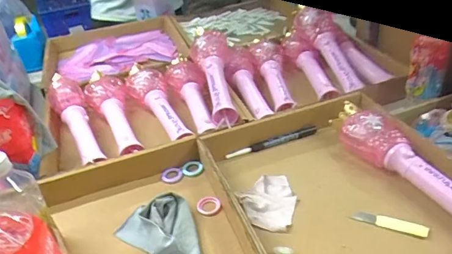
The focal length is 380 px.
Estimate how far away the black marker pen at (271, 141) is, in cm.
74.2
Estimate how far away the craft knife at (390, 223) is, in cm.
55.1
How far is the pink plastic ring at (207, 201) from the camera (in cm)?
61.9
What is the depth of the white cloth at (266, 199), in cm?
61.0
